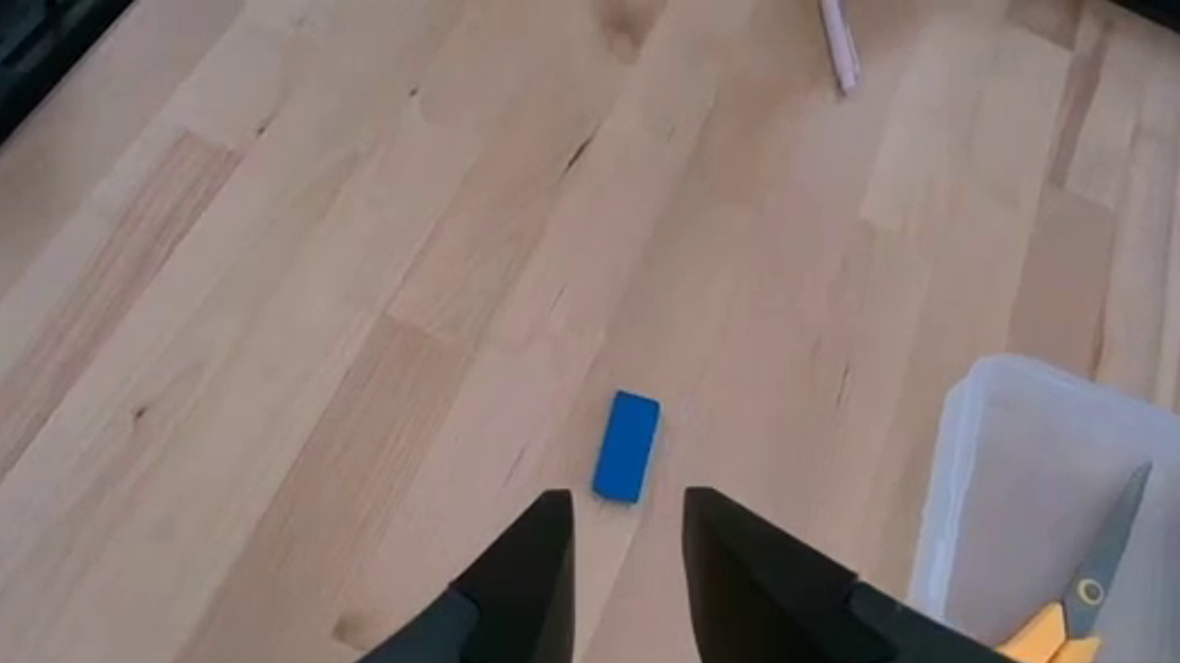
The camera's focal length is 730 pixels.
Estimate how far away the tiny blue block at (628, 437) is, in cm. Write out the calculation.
True span ≈ 5.0 cm
Edge pixels: (614, 500), (639, 395)
Span in pixels = √((639 − 614)² + (500 − 395)²) = 108 px
Depth = focal length × true span ÷ span in pixels = 730 × 5.0 ÷ 108 = 33.8 cm
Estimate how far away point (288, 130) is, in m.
0.35
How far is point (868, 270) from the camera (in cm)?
37.5
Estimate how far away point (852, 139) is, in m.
0.40
